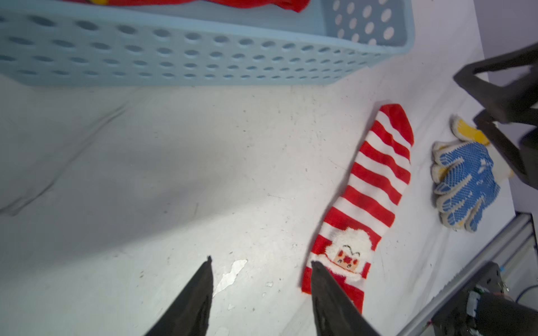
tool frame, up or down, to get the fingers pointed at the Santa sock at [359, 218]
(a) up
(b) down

(b)

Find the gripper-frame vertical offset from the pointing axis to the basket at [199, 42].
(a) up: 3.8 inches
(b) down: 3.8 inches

(a)

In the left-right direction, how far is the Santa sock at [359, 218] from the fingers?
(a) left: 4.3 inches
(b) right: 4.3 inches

(b)

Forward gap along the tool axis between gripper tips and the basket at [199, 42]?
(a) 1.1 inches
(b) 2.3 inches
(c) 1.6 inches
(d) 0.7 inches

(b)

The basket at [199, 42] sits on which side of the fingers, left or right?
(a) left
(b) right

(a)

